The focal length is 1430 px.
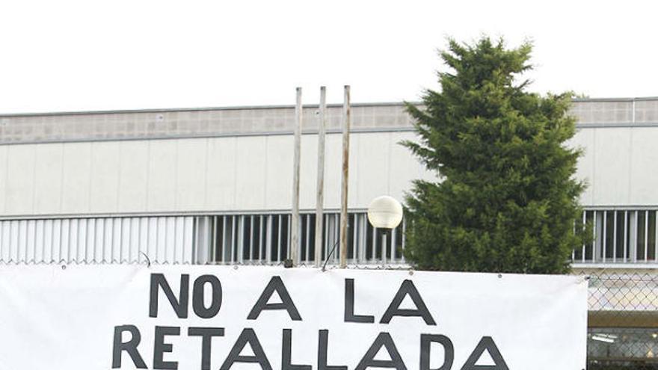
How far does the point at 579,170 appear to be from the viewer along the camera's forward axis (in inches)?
1394

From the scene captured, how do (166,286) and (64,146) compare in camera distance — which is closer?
(166,286)

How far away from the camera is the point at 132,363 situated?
296 inches

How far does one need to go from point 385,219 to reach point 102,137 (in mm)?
25804

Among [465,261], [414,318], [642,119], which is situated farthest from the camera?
[642,119]

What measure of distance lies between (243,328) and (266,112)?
100 feet

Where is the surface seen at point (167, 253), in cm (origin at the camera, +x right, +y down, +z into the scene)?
(-436, 183, 3862)

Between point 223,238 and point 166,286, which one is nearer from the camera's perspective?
point 166,286

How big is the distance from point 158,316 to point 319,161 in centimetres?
122

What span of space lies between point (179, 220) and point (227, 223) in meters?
1.30

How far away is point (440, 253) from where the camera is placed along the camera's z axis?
28.7m

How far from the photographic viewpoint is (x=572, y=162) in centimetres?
2948

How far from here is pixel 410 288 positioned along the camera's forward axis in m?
7.35

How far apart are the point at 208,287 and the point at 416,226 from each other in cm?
2256

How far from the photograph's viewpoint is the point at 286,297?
7422 millimetres

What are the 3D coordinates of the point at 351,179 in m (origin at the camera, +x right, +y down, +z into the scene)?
(0.56, -0.15, 36.56)

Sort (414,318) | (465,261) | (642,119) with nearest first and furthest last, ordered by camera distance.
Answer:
(414,318)
(465,261)
(642,119)

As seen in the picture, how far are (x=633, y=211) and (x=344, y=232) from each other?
2684cm

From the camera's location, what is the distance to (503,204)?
1129 inches

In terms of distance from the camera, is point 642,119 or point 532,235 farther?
point 642,119

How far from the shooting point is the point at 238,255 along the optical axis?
38.3 m

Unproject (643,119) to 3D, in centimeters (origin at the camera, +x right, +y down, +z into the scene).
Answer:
(766, -160, 3494)

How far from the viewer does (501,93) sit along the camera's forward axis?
28.6 m
